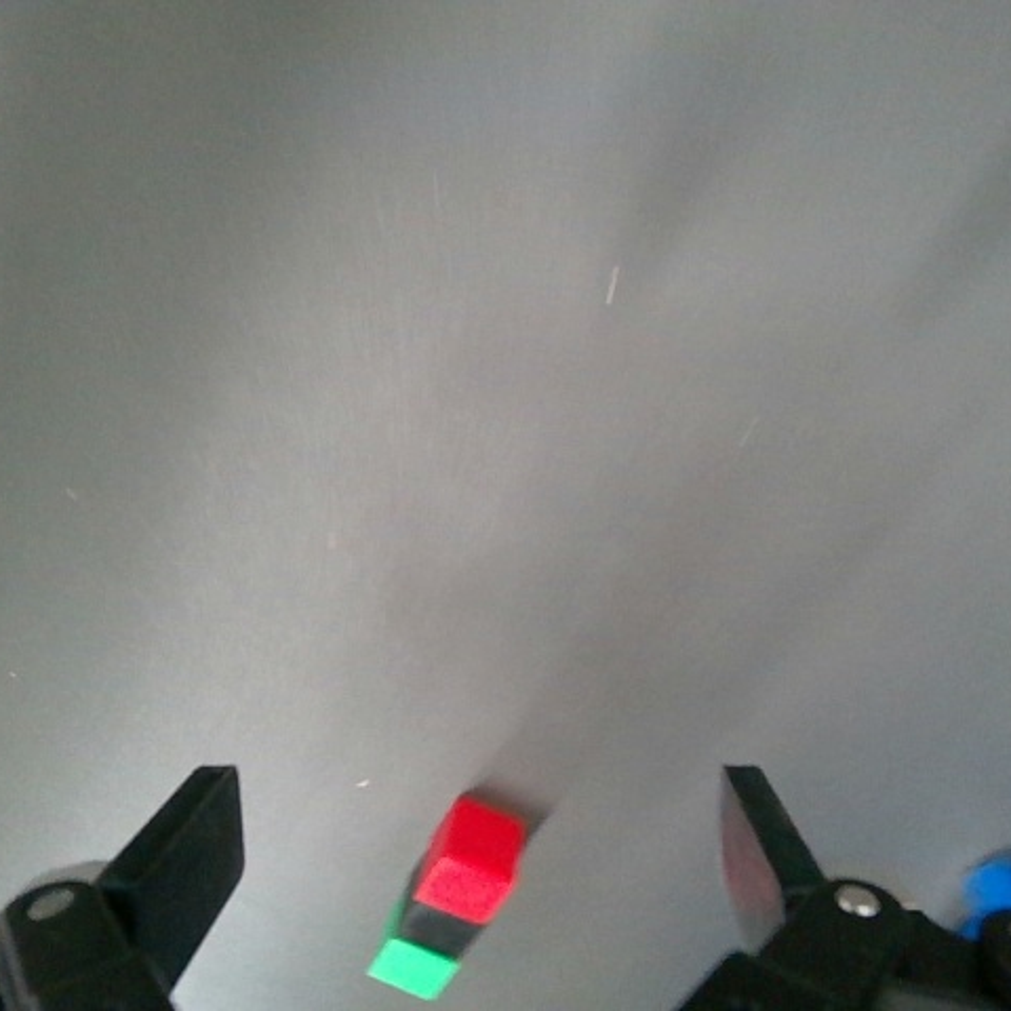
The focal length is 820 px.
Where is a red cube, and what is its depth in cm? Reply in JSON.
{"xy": [474, 860], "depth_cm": 35.3}
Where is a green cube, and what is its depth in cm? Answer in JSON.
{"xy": [411, 967], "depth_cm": 39.3}
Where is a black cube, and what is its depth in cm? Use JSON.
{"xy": [432, 919], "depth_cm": 37.5}
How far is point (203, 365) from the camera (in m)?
0.287
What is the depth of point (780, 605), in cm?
31.1
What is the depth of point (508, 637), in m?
0.334
